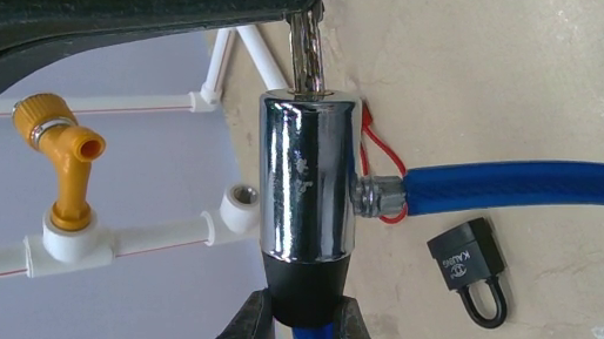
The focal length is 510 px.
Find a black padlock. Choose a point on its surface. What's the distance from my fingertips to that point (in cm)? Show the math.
Where the fingertips would meet: at (306, 306), depth ~ 14.8 cm
Black padlock: at (465, 251), depth ~ 41.1 cm
Ahead = object depth - fingertip depth = 41.1 - 14.8 = 26.3 cm
Right of the fingertips ~ 11.5 cm
Down from the fingertips ~ -0.2 cm
Straight-line distance = sqrt(ahead**2 + right**2 + down**2) = sqrt(26.3**2 + 11.5**2 + (-0.2)**2) = 28.7 cm
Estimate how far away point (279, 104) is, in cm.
10.8
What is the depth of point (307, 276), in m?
0.120
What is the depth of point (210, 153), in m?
0.857
